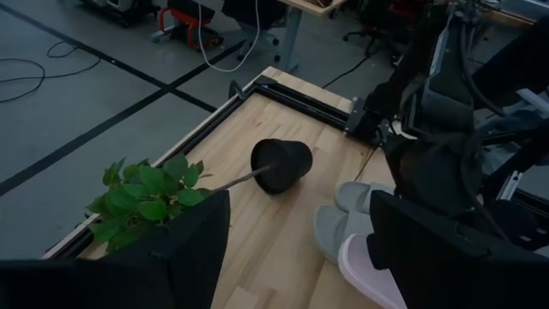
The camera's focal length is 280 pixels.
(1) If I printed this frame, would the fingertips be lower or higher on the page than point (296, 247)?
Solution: Higher.
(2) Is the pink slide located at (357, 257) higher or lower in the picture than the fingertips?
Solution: Lower.
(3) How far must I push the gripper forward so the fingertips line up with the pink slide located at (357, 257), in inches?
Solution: 9.0 in.
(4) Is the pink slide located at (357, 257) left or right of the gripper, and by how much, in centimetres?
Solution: Right by 10.5 cm.
